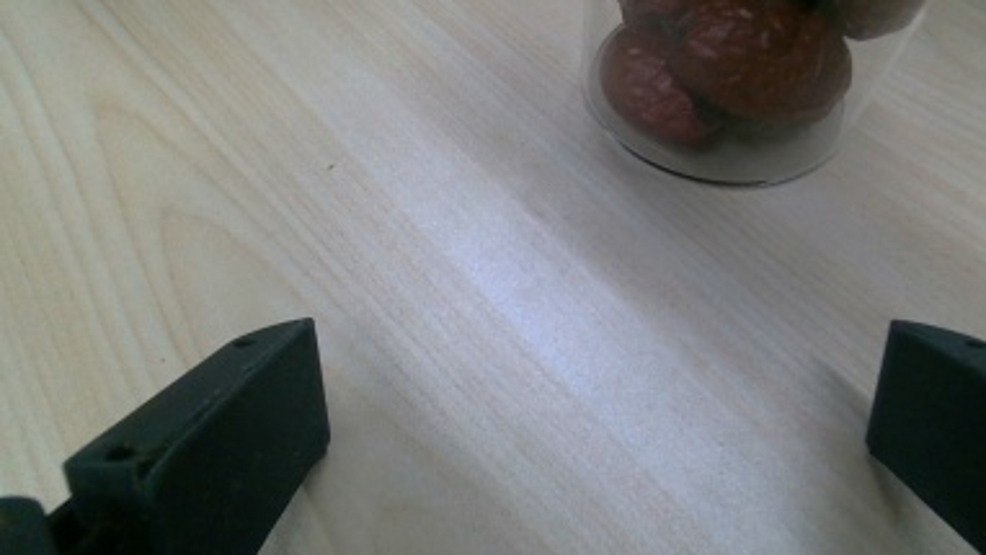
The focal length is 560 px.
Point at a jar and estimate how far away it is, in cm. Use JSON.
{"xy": [731, 78], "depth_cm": 10.1}
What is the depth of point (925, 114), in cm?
13.1
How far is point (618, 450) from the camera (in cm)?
9.6
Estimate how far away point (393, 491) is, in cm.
9.3
